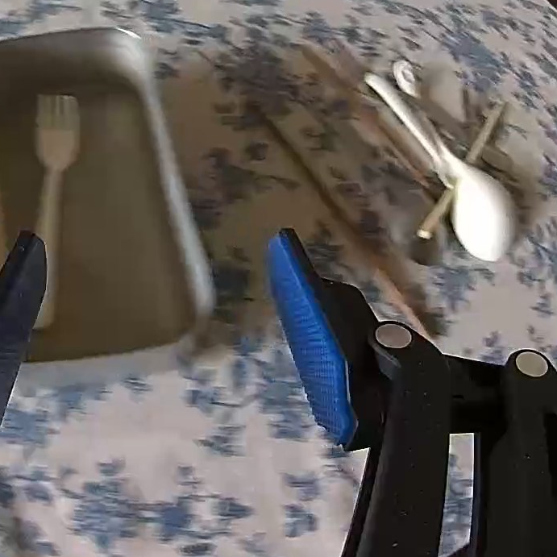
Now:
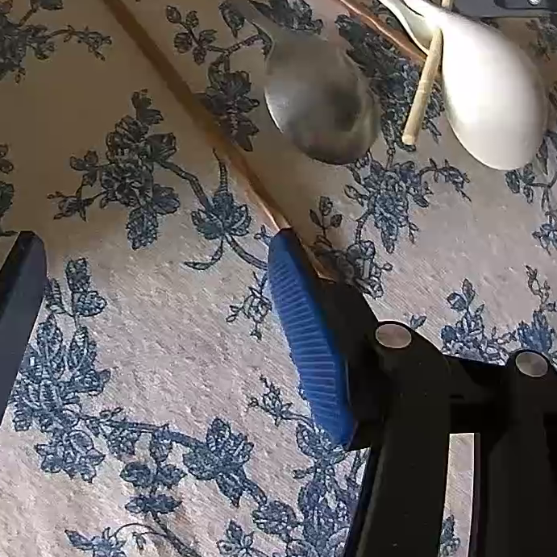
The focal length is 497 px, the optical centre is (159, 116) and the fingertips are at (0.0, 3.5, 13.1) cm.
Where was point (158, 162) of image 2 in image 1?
[334, 261]
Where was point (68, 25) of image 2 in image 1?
[271, 172]
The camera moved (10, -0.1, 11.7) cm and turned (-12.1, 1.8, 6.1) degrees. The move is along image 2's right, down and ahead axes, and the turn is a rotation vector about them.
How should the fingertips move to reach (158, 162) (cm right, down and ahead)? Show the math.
Match in image 1: (334, 261)
Lens distortion: too large to triangulate
Depth by eye ≈ 17.0 cm
Right of the camera = (x - centre x) * depth / focal length = (158 - 159) * 17.0 / 497 = 0.0 cm
Down from the camera = (y - centre y) * depth / focal length = (162 - 116) * 17.0 / 497 = 1.6 cm
Offset = (right, down, depth) - fingertips = (0.0, 1.6, 17.0) - (0.0, 3.5, 13.1) = (0.0, -1.9, 3.9) cm
Would the fingertips close on that exact spot? no
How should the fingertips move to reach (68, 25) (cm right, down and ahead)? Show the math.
Match in image 1: (271, 172)
Lens distortion: small
Corrected for the turn = (271, 172) rotated by (12.1, -1.8, -6.1) degrees = (254, 55)
Shift in x = 254 - 68 = 186 px
Pixels from centre = 254 - 159 = 95 px
Depth = (focal length * move right - pixels from centre * move ahead) / shift = (497 * 10 - 95 * 11.7) / 186 = (4970 - 1111.5) / 186 = 3858.5 / 186 = 20.7 cm
Right of the camera = (x - centre x) * depth / focal length = (68 - 159) * 20.7 / 497 = -3.8 cm
Down from the camera = (y - centre y) * depth / focal length = (25 - 116) * 20.7 / 497 = -3.8 cm
Offset = (right, down, depth) - fingertips = (-3.8, -3.8, 20.7) - (0.0, 3.5, 13.1) = (-3.8, -7.3, 7.6) cm
Would the fingertips close on that exact spot? no
